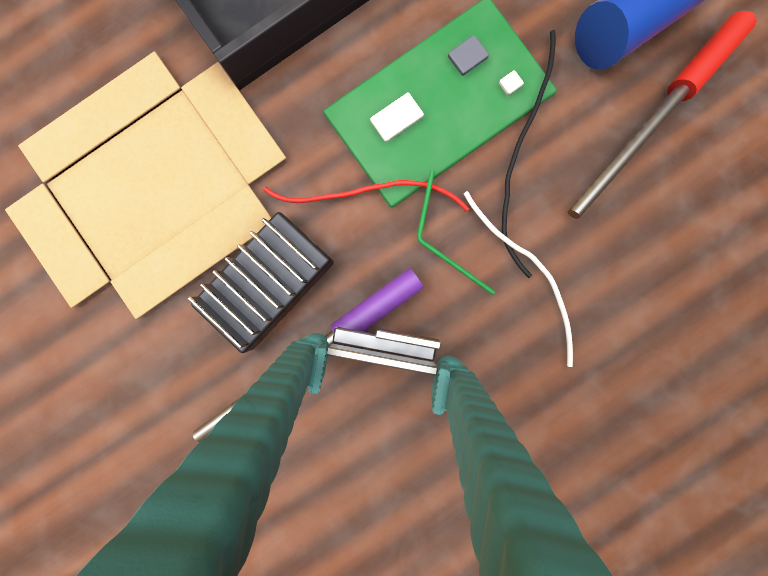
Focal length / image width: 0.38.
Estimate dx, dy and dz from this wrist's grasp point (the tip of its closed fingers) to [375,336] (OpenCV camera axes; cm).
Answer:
(-0.4, -3.3, -0.7)

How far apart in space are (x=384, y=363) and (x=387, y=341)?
0.094 feet

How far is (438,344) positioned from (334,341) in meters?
0.098

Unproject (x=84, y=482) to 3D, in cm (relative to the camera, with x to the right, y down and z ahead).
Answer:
(-32.0, 20.8, 33.8)

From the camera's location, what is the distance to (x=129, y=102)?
0.342 metres

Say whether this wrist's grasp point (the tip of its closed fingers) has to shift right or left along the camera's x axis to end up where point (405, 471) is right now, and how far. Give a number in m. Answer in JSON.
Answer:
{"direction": "right", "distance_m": 0.027}

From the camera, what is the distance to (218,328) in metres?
0.298

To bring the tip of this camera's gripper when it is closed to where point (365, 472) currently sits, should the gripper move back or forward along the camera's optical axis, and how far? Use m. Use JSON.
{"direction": "forward", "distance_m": 0.043}

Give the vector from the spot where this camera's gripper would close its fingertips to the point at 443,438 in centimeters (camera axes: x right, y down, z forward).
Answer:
(6.7, 8.3, 4.3)

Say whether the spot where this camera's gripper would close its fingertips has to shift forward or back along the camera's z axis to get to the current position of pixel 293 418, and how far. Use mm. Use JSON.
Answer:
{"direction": "back", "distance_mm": 122}

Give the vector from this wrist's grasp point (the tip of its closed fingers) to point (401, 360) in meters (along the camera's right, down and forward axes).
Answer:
(0.019, -0.013, -0.014)

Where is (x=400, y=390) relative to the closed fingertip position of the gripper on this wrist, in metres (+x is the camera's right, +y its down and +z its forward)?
(0.021, 0.032, 0.045)

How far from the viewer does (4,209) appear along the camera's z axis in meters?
0.347

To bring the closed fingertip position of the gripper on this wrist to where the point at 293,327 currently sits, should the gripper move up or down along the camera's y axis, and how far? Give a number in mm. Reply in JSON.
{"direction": "up", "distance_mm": 35}

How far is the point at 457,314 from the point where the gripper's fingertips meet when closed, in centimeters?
10.7

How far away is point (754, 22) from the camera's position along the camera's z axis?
319 mm

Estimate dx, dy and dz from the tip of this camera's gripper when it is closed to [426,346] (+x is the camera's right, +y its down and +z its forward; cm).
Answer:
(4.2, -2.5, -0.9)

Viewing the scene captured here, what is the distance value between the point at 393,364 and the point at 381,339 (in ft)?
0.105

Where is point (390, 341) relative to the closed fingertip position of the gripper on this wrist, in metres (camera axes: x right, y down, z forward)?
(0.010, -0.026, 0.009)

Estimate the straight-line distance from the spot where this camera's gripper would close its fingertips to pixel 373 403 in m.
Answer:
0.065
